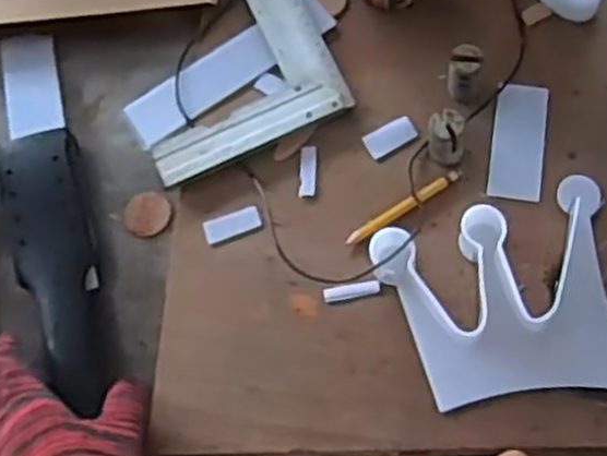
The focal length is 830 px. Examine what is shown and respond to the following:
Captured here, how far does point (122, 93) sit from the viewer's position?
0.674 metres

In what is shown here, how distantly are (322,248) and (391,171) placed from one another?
76 mm

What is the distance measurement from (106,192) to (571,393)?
373mm

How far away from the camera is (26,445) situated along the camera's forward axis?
52.8cm

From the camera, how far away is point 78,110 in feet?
2.222

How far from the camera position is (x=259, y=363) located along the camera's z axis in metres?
0.585

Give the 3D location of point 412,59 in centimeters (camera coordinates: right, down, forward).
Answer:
(8.5, -13.2, 63.5)

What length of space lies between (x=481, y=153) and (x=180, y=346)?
250 millimetres

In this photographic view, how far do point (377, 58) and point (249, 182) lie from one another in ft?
0.450

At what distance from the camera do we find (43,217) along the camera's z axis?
2.031 ft

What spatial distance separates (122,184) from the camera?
66.6 centimetres

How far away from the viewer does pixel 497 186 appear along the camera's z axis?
59.6cm

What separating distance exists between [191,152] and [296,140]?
75mm

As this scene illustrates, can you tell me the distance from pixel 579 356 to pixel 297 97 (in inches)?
10.80

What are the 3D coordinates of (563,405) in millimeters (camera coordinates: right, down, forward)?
(174, 118, 553)

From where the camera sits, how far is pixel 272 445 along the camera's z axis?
0.570 meters

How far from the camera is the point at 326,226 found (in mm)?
603

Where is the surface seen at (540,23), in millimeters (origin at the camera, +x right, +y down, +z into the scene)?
(189, -163, 628)
